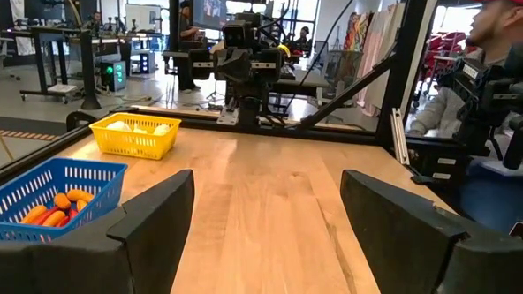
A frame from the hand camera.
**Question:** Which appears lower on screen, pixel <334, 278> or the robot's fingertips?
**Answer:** pixel <334, 278>

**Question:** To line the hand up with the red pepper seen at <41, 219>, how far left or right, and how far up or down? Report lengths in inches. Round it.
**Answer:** left: 10; down: 6

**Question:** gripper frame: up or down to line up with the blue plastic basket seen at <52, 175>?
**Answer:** down

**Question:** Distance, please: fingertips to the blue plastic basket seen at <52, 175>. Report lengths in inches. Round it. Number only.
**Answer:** 16

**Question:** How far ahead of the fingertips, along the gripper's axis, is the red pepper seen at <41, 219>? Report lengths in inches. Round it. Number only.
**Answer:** 8

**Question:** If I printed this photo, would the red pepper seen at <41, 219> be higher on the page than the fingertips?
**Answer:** no

